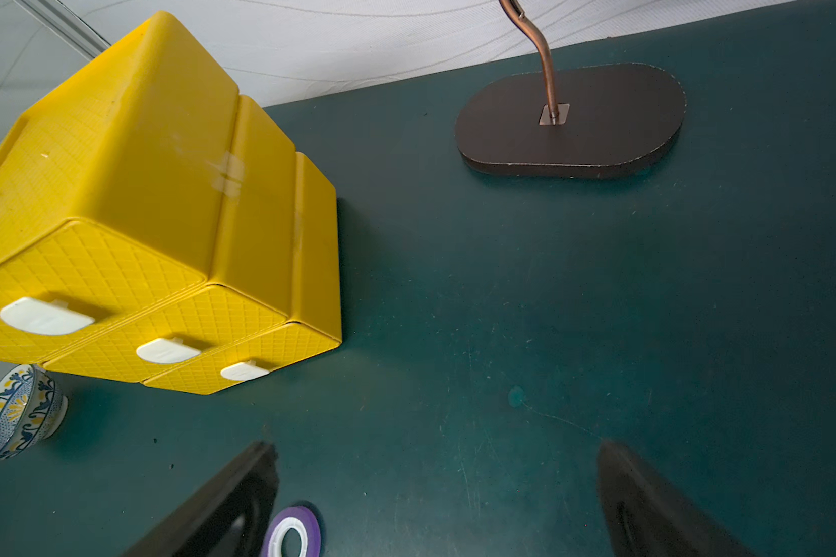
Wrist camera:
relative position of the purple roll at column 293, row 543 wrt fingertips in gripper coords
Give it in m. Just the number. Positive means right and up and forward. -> [-0.115, -0.228, 0.098]
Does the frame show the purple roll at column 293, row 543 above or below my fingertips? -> below
